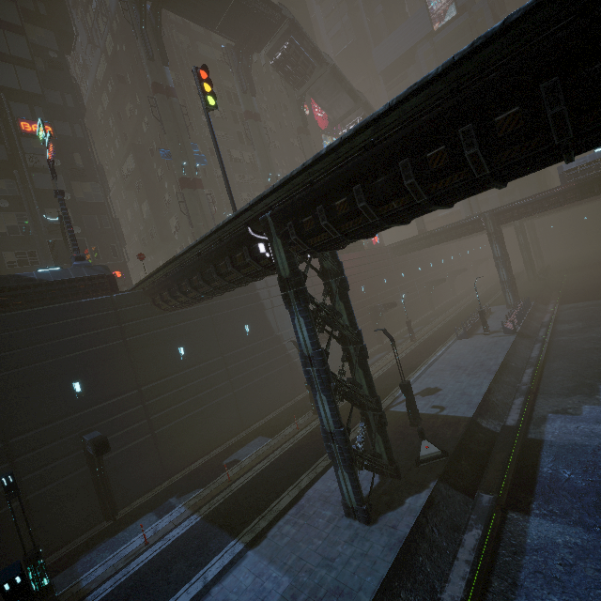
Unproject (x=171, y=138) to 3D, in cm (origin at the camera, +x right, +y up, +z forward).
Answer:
(-1195, 1499, 2781)

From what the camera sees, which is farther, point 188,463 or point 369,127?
point 188,463

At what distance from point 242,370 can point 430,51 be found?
69.5 metres

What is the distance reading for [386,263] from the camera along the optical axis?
42812mm

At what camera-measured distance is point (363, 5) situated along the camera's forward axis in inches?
2987

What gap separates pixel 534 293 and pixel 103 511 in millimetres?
51017

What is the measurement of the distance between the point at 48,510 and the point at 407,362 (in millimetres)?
26343

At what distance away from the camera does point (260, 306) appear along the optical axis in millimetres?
25922

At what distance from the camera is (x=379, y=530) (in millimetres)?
10688

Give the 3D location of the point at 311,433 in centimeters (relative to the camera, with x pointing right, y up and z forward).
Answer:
(70, -856, 1936)

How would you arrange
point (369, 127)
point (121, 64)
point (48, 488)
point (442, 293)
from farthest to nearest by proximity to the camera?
point (442, 293), point (121, 64), point (48, 488), point (369, 127)

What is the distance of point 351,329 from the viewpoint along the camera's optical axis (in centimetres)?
1249

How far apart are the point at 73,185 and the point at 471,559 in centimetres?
3721

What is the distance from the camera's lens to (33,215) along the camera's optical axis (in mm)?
25250

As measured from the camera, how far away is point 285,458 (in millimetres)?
17219

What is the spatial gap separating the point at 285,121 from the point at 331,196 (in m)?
47.6

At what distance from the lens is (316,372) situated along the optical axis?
11102 mm

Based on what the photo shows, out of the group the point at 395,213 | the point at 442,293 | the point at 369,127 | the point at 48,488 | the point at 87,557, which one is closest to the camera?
the point at 369,127

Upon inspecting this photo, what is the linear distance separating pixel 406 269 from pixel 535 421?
33.5 m

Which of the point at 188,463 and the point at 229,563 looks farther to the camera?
the point at 188,463

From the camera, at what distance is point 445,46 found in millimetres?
54969

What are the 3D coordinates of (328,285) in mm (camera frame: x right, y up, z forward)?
(1213, 678, 13156)

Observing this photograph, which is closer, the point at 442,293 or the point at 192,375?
the point at 192,375
